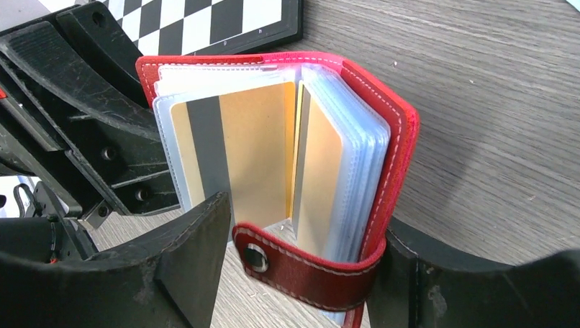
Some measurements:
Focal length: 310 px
From the camera, how far is the credit cards near (x=256, y=148)?
(A) 2.6 inches
(B) 5.3 inches
(C) 1.3 inches
B
Which has the larger depth value, point (x=359, y=144) or point (x=150, y=11)?
(A) point (x=359, y=144)
(B) point (x=150, y=11)
B
Need depth of point (x=188, y=111) from the camera.
(A) 2.9 inches
(B) 4.7 inches
B
Identify whichever of point (x=509, y=172) and point (x=442, y=244) lies farther from the camera.
(A) point (x=509, y=172)
(B) point (x=442, y=244)
A
Distance of point (x=165, y=47) from the lens?
(A) 20.3 inches
(B) 11.4 inches
B
What's the distance from my viewpoint to point (x=486, y=94)?
(A) 6.3 inches
(B) 3.9 inches
A
